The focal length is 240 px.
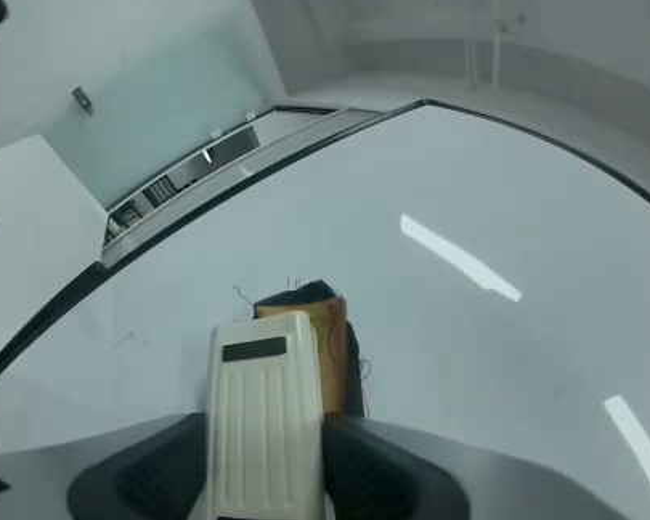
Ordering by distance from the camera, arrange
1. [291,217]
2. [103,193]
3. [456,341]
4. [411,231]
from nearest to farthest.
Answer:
[456,341] → [411,231] → [291,217] → [103,193]

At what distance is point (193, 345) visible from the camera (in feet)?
0.47

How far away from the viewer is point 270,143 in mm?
1276

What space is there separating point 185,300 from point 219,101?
6.765 feet

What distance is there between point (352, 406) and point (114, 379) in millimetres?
182

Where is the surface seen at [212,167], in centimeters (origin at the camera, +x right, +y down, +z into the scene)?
(-90.2, -80.9, 187.0)

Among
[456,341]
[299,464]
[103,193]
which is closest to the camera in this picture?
[299,464]

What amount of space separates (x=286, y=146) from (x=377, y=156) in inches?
41.89

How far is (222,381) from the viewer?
0.09m

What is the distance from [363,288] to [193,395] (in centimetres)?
12.8

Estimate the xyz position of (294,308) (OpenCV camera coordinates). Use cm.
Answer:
(-1.5, 2.4, 11.8)

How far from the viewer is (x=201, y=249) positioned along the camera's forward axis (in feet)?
0.71

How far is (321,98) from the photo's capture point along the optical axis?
167.9 cm

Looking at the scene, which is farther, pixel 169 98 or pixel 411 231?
pixel 169 98

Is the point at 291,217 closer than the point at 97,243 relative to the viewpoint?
Yes

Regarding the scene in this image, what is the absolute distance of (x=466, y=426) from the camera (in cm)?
9.4

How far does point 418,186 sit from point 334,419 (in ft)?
0.67

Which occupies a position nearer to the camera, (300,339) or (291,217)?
(300,339)

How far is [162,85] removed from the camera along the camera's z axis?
132.8 cm

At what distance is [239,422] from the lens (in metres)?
0.08

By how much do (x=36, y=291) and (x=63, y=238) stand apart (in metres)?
0.30

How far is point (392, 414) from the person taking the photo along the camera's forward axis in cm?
10.3

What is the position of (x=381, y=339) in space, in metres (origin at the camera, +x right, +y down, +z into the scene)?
(0.032, 0.042, 0.131)
